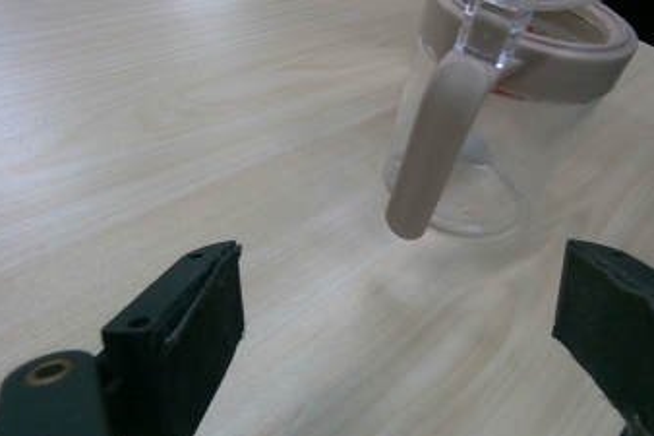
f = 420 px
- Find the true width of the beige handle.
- 1.7 cm
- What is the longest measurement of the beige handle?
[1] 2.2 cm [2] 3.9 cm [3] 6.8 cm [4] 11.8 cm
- [3] 6.8 cm
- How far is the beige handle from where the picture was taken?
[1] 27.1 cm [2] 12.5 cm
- [2] 12.5 cm
